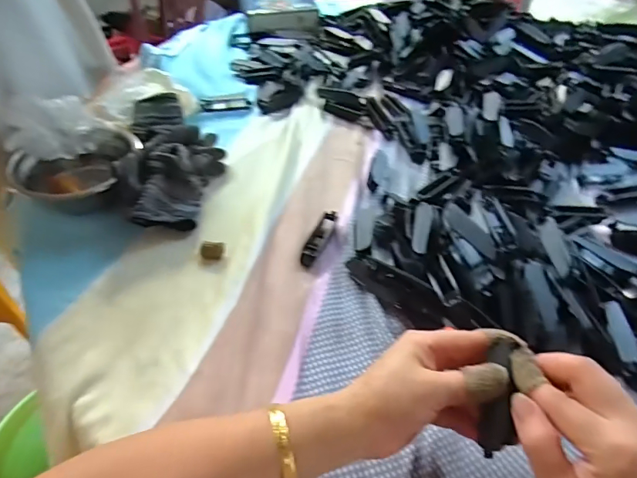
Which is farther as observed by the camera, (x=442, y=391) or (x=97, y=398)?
(x=97, y=398)

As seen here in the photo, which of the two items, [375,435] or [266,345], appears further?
[266,345]

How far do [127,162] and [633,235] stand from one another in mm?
556

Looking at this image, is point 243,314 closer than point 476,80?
Yes

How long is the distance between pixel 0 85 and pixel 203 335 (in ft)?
1.732

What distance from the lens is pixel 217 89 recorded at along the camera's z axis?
690mm

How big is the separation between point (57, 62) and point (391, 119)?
56.1cm

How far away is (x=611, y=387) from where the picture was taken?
25.6 centimetres

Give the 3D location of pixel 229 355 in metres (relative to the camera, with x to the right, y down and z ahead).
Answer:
(-0.075, 0.098, 0.370)

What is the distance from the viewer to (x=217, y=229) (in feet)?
1.555

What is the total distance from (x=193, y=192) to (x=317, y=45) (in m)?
0.486

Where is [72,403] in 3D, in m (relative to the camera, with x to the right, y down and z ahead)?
(-0.193, 0.129, 0.343)

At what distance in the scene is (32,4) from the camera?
2.206 ft

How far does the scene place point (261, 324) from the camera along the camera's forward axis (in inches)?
15.35

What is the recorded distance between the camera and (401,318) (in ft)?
1.330

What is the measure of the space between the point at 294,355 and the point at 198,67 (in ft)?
1.818

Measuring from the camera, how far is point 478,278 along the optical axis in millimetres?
388

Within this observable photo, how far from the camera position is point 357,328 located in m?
0.398

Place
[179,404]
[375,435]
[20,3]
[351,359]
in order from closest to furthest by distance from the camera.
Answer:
[375,435] → [179,404] → [351,359] → [20,3]

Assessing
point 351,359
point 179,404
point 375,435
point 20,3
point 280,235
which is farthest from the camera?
point 20,3

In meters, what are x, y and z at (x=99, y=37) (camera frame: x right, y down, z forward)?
(-0.401, -0.370, 0.801)

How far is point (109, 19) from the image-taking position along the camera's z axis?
209.1 centimetres

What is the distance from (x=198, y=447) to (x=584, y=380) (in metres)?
0.233
